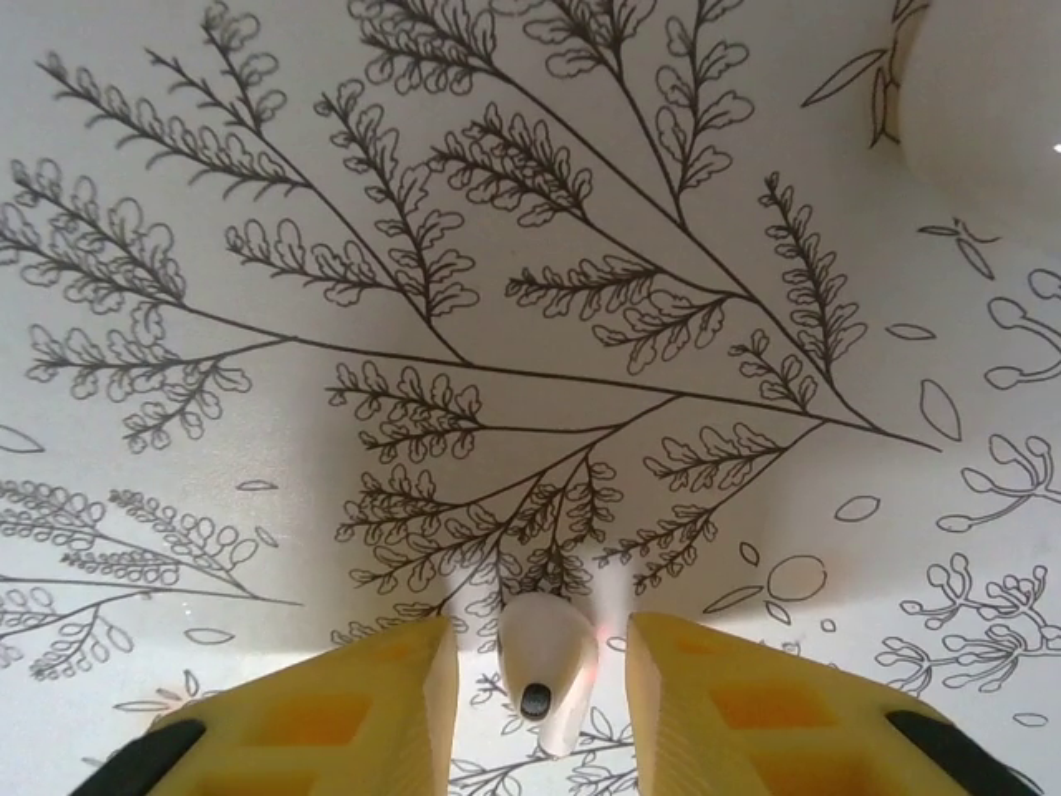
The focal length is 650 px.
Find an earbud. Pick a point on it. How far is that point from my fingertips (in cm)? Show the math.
Where the fingertips would meet: at (543, 644), depth ≈ 9.3 cm
Earbud: at (547, 650), depth ≈ 9.1 cm
Forward = object depth − fingertip depth = 9.1 − 9.3 = -0.2 cm
Right of the fingertips ≈ 0.1 cm
Down from the fingertips ≈ 0.0 cm
Total distance = √(forward² + right² + down²) = √((-0.2)² + 0.1² + 0.0²) = 0.2 cm
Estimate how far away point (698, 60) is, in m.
0.067
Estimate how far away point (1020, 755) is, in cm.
11.6
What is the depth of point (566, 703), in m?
0.094
